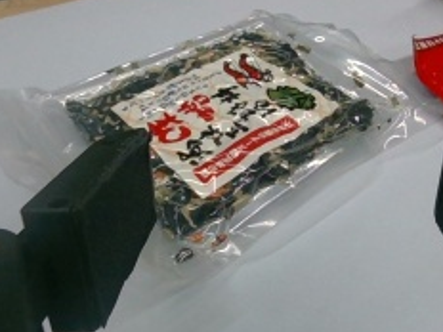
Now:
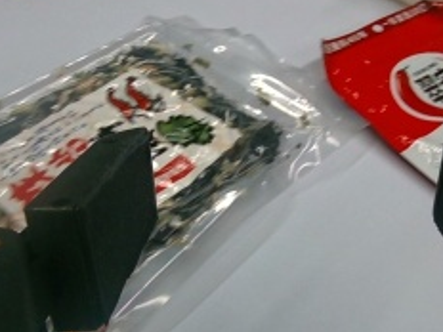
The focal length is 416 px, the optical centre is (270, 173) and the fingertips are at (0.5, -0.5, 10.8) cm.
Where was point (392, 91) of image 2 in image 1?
out of view
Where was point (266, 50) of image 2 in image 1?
[360, 43]
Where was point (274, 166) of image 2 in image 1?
[367, 134]
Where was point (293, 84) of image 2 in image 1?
[384, 72]
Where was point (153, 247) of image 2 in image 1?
[264, 183]
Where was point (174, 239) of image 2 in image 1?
[281, 179]
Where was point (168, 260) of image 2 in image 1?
[276, 194]
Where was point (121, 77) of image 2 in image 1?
[235, 53]
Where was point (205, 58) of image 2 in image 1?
[306, 45]
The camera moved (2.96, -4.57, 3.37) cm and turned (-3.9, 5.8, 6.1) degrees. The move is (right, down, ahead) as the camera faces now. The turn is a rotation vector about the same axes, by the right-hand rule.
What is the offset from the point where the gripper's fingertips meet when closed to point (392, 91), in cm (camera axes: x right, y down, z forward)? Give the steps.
In image 1: out of view, so can't triangulate
Depth by eye ≈ 29.5 cm
Right of the camera = (x - centre x) · depth / focal length = (392 - 270) · 29.5 / 416 = 8.7 cm
Down from the camera = (y - centre y) · depth / focal length = (91 - 173) · 29.5 / 416 = -5.8 cm
Offset = (right, down, depth) - fingertips = (8.7, -5.8, 29.5) - (0.5, -0.5, 10.8) = (8.2, -5.3, 18.7) cm
Between the fingers? no
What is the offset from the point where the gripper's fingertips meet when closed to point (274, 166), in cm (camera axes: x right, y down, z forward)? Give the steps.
In image 1: (367, 134)
Lens distortion: small
Corrected for the turn = (367, 134) rotated by (3.9, -5.8, -6.1) degrees = (318, 98)
Parallax in y = 98 - 166 = -68 px
Pixels from centre = 98 - 173 = -75 px
Depth = (focal length · move down - pixels from centre · move ahead) / parallax = (416 · (-4.57) - (-75) · 3.37) / (-68) = (-1901.12 - (-252.75)) / (-68) = -1648.37 / (-68) = 24.2 cm
Right of the camera = (x - centre x) · depth / focal length = (274 - 270) · 24.2 / 416 = 0.2 cm
Down from the camera = (y - centre y) · depth / focal length = (166 - 173) · 24.2 / 416 = -0.4 cm
Offset = (right, down, depth) - fingertips = (0.2, -0.4, 24.2) - (0.5, -0.5, 10.8) = (-0.3, 0.1, 13.4) cm
Between the fingers? no
